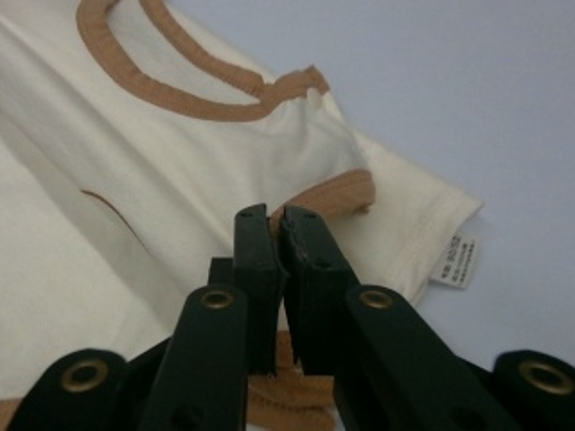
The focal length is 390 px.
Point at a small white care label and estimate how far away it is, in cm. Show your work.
Position in the image: (457, 261)
Endpoints: (447, 285), (466, 236)
Apparent size = √((466 − 447)² + (285 − 236)²) = 53 px
Physical size ≈ 2.0 cm
Distance from the camera = focal length × physical size / apparent size = 390 × 2.0 / 53 = 14.7 cm
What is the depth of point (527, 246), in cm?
14.7
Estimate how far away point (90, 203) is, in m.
0.162
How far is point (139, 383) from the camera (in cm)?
6.1
